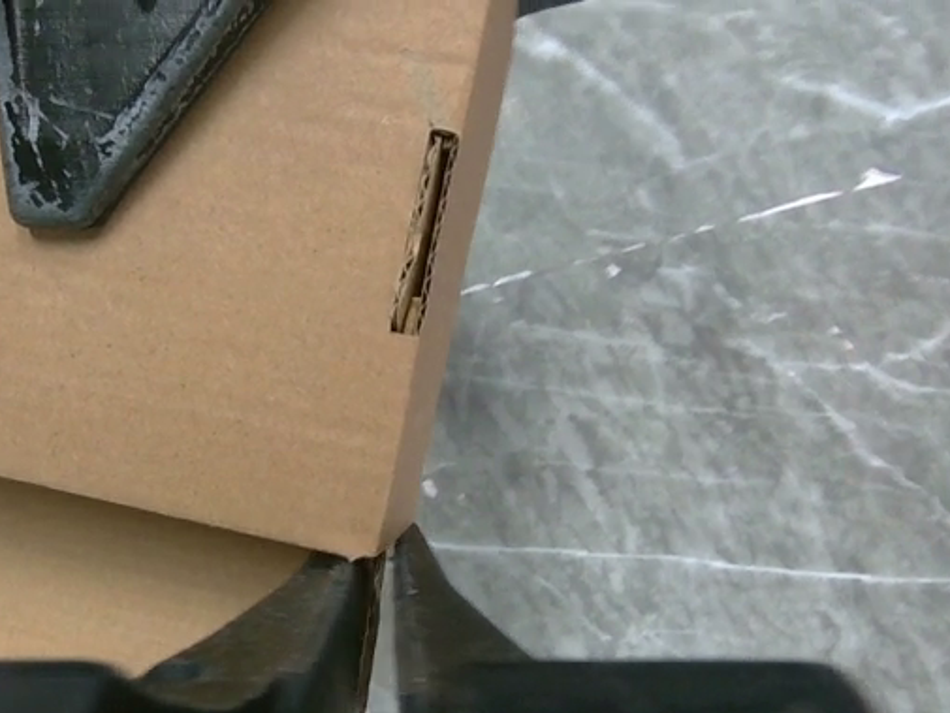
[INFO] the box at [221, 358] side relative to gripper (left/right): left
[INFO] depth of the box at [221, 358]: 4.5 inches
